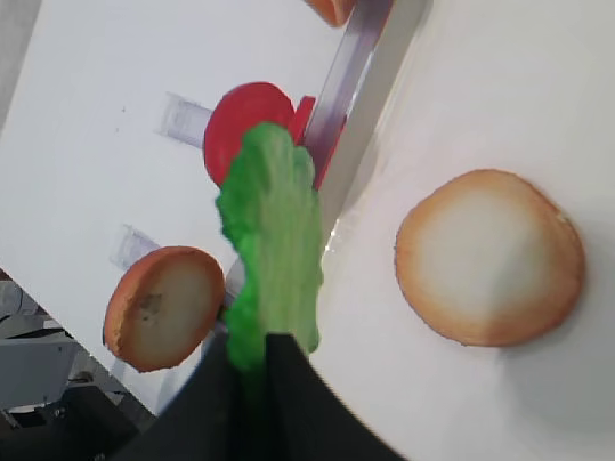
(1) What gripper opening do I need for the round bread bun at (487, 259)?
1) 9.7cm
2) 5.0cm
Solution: 1) 9.7cm
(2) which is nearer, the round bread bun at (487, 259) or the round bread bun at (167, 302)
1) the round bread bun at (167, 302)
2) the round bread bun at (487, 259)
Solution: 2) the round bread bun at (487, 259)
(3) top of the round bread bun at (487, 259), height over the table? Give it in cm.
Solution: 2.0cm
